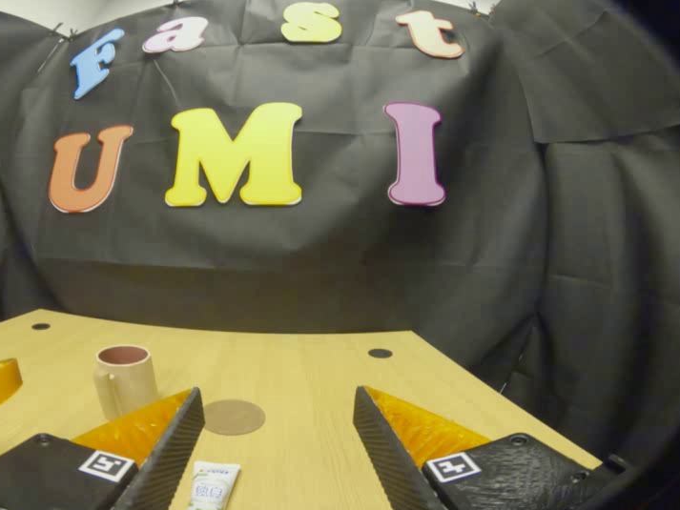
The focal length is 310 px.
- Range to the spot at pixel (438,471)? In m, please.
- It's 0.066 metres away.
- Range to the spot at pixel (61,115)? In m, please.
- It's 0.626 metres away.
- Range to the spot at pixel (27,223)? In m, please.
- It's 0.586 metres away.
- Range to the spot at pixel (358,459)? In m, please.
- It's 0.281 metres away.
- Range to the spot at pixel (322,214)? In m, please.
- It's 0.719 metres away.
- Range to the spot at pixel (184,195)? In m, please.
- It's 0.690 metres away.
